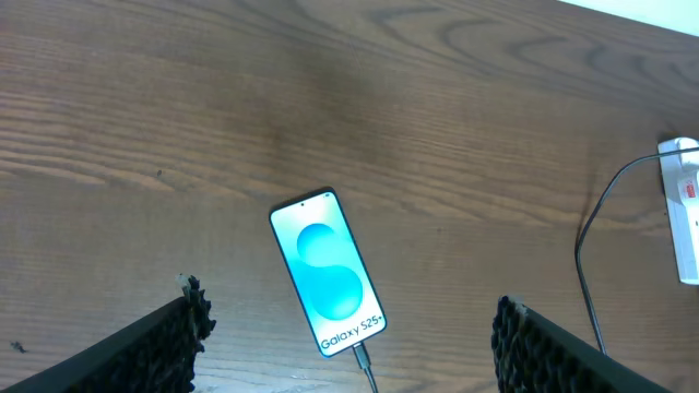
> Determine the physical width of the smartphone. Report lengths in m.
0.074
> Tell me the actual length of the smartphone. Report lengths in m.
0.163
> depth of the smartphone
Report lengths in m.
0.364
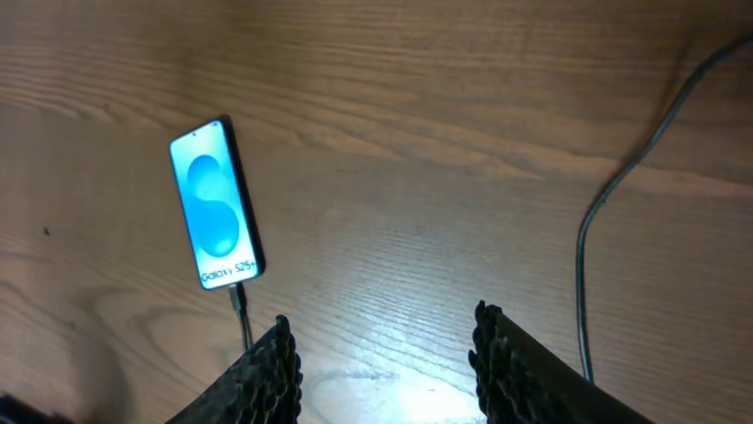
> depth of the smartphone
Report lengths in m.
0.371
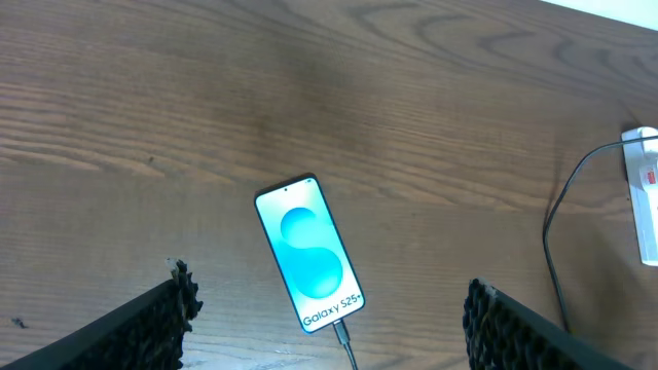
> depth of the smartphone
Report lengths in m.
0.365
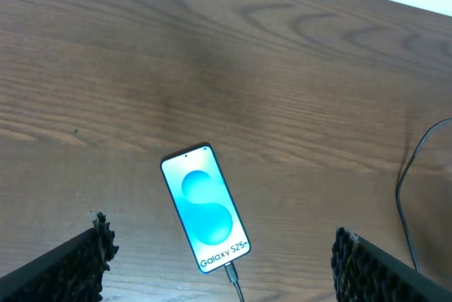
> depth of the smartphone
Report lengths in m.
0.365
